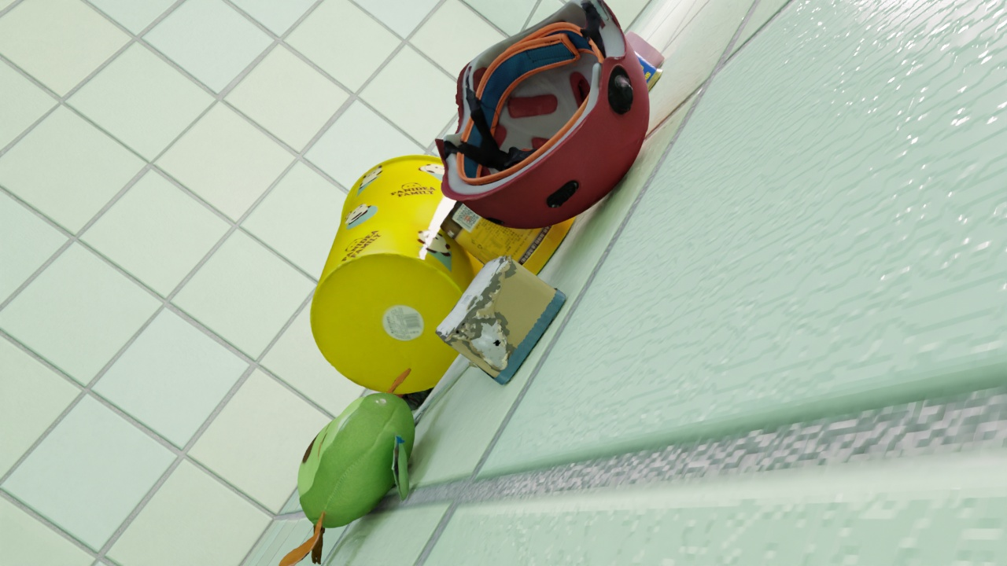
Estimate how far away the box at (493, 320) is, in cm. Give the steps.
Edges: (534, 274), (469, 361)
Actual size ≈ 9.2 cm
Size in the image = √((534 - 469)² + (361 - 274)²) = 109 px
Focal length ≈ 720 px
Depth = focal length × actual size / size in the image = 720 × 9.2 / 109 = 60.8 cm
